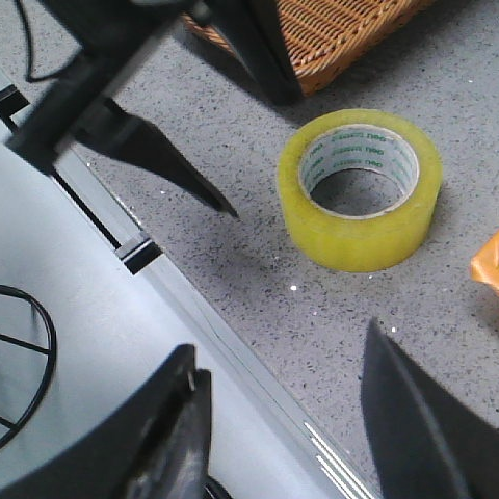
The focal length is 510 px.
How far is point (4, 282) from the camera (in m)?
1.40
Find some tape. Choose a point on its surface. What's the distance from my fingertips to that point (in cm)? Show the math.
Where the fingertips would meet: pixel (286, 378), depth ~ 11.7 cm
Tape: pixel (349, 139), depth ~ 37.7 cm
Ahead = object depth - fingertip depth = 37.7 - 11.7 = 26.0 cm
Right of the fingertips ~ 5.4 cm
Down from the fingertips ~ -10.4 cm
Distance = sqrt(ahead**2 + right**2 + down**2) = sqrt(26.0**2 + 5.4**2 + (-10.4)**2) = 28.5 cm
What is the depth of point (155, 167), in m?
0.26
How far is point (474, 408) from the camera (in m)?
0.30
